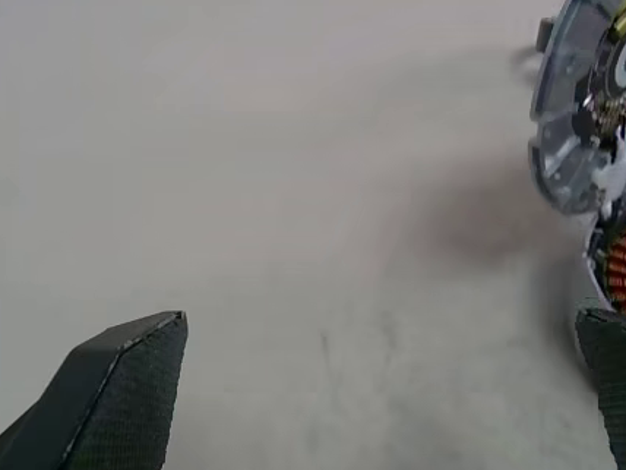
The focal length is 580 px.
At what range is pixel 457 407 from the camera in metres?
0.166

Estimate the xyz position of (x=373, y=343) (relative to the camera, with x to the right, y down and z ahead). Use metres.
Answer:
(0.020, 0.035, 0.185)

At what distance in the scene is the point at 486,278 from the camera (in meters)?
0.204

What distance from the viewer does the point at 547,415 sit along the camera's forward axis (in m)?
0.165

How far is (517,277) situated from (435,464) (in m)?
0.081

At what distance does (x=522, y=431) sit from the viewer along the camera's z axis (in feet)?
0.526

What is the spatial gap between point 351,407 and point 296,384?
0.019 meters

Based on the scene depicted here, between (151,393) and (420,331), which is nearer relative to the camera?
(151,393)

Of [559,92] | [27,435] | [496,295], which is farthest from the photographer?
[496,295]

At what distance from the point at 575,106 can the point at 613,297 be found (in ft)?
0.189

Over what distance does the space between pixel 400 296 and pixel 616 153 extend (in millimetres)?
81

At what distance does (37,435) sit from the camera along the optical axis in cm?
6.1

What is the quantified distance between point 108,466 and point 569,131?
0.471 ft

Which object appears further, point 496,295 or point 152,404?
point 496,295

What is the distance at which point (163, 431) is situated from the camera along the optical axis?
0.088 metres

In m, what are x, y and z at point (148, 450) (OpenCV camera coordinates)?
(-0.023, 0.030, 0.080)

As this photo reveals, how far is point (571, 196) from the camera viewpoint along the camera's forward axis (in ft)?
0.560

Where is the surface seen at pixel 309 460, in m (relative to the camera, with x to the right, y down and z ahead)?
(-0.001, 0.062, 0.155)

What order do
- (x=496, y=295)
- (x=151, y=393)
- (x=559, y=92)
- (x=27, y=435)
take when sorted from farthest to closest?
1. (x=496, y=295)
2. (x=559, y=92)
3. (x=151, y=393)
4. (x=27, y=435)

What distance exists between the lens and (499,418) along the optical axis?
164 millimetres

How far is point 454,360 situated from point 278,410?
0.057m

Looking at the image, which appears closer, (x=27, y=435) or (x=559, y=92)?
(x=27, y=435)

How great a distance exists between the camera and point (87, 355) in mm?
74
